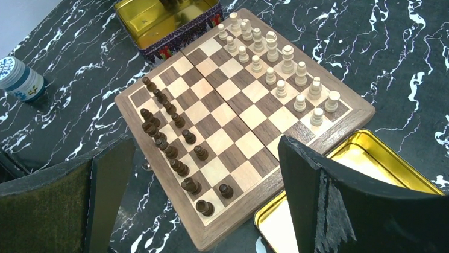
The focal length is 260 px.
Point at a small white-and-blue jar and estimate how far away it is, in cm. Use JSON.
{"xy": [10, 76], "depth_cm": 48.6}
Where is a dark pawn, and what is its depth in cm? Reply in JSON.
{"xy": [204, 206], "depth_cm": 30.1}
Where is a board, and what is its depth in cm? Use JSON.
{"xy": [235, 115], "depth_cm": 37.7}
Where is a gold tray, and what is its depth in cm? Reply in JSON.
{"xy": [361, 153], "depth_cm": 33.0}
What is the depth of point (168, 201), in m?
0.37
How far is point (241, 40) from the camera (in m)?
0.44
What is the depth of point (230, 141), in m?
0.36
